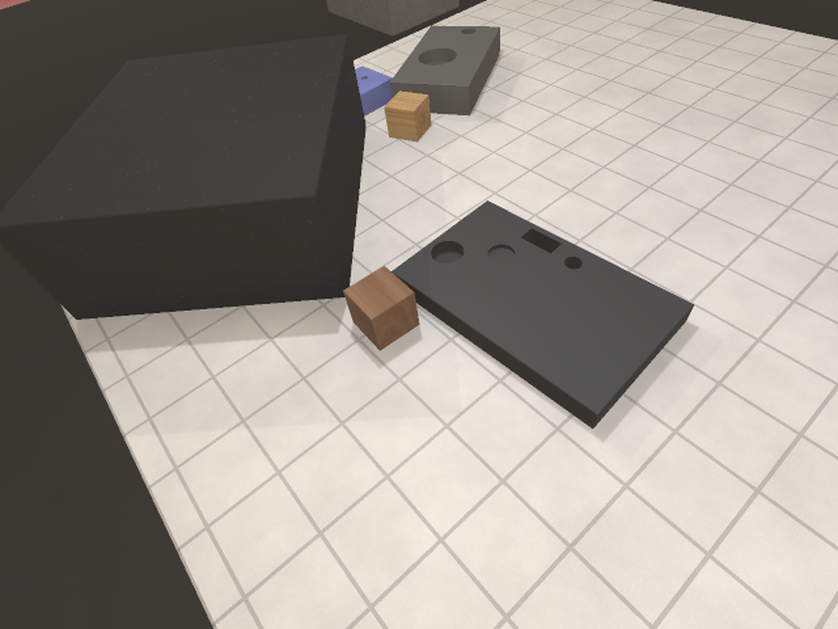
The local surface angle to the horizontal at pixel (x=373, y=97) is 89 deg.
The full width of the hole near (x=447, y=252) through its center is 1.0 in.
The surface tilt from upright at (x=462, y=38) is 85 deg.
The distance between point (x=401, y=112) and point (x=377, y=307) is 10.2 in.
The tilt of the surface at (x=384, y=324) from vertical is 0 deg.
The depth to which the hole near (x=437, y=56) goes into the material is 0.6 in.
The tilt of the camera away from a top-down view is 41 deg.
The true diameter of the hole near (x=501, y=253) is 0.8 in.
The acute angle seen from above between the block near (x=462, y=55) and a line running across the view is 72 deg.
